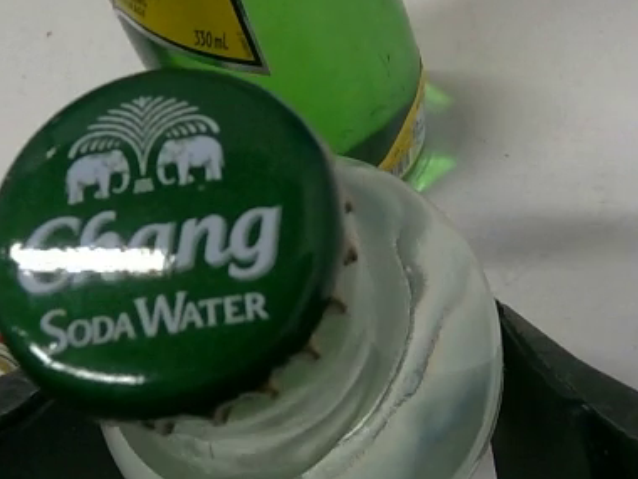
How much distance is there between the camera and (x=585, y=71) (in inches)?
8.49

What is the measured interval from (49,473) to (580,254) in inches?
6.32

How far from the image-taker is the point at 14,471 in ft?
0.267

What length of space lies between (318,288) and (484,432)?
54mm

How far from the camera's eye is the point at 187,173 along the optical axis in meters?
0.065

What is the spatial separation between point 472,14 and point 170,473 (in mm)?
200

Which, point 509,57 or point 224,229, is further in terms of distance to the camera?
point 509,57

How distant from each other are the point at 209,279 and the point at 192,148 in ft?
0.044

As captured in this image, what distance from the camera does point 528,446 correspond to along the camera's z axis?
4.18 inches

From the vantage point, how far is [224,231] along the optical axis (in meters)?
0.062

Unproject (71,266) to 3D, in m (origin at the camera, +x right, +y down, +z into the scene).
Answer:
(-0.024, 0.003, 0.064)

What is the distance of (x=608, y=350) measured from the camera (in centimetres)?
18.7

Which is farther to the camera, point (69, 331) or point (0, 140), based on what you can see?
point (0, 140)

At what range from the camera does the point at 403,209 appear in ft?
0.325

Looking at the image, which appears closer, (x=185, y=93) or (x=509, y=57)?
(x=185, y=93)

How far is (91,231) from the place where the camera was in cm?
6.5

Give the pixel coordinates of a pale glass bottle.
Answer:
(160, 241)

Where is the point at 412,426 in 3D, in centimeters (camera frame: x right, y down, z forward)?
(1.3, 2.6, 9.1)
